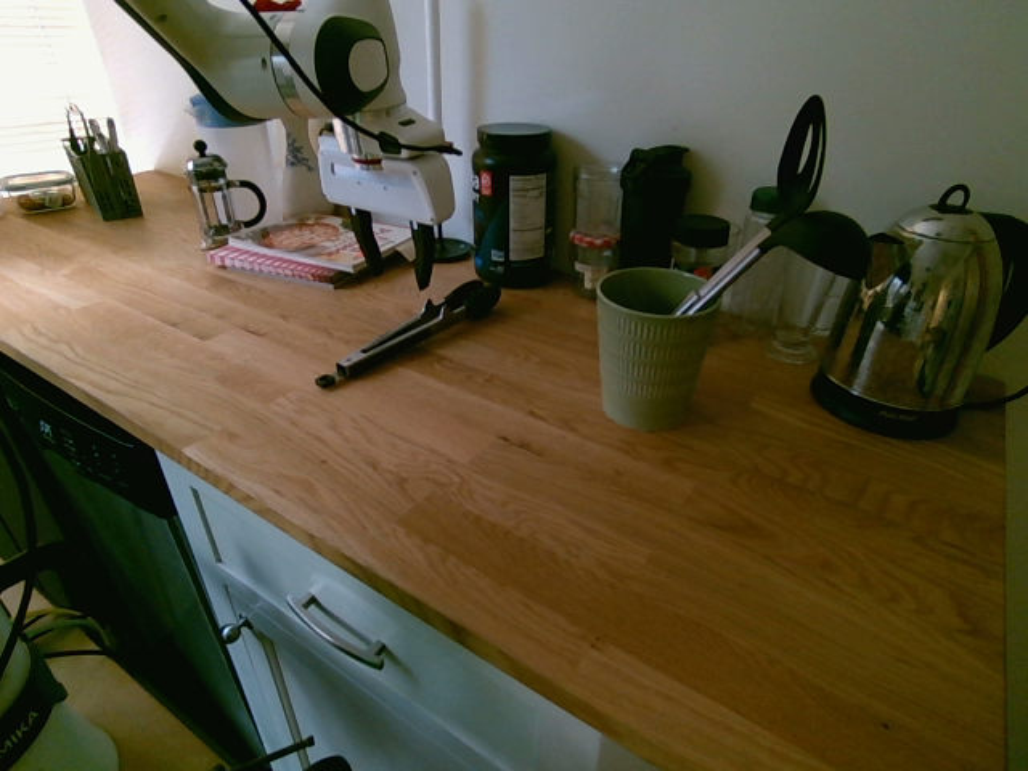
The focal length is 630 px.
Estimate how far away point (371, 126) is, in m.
0.682
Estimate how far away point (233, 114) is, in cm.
64.1
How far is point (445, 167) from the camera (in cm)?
71.2
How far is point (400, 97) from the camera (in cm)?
70.0
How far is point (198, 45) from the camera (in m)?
0.575
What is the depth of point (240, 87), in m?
0.605
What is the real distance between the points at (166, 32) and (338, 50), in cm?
14.4
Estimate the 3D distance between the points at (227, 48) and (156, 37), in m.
0.059
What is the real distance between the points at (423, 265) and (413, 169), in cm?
13.1
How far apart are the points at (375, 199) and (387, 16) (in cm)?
19.5
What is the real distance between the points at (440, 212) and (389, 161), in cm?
7.8
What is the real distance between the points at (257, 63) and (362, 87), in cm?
9.5
